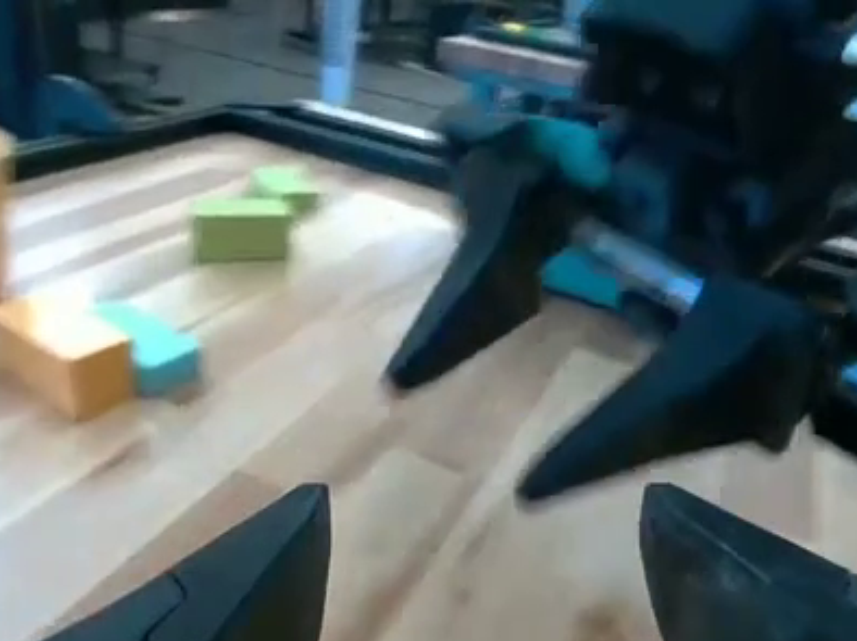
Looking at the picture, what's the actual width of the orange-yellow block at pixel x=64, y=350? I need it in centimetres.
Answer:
around 4.1 centimetres
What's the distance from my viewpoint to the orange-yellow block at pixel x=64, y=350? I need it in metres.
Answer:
around 0.282 metres
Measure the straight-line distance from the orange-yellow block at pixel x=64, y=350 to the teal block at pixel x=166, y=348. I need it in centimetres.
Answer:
around 4.7 centimetres
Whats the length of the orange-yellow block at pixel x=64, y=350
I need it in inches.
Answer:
around 2.6 inches
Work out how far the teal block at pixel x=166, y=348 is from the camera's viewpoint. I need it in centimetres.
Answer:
around 32.0 centimetres
